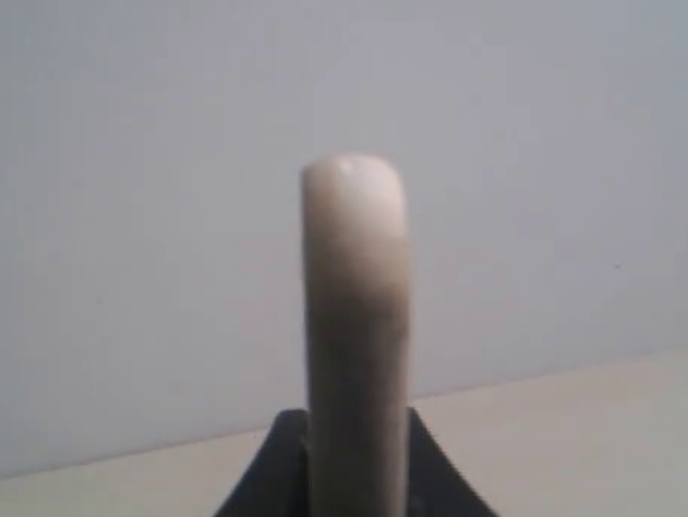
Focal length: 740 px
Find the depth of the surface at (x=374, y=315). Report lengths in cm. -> 7.5
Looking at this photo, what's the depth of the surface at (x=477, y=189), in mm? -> 503
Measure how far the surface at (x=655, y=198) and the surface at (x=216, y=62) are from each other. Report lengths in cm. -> 31.6
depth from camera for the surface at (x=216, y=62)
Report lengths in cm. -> 44.3
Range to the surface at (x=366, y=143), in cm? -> 47.8
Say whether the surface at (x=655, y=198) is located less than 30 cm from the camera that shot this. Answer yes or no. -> no
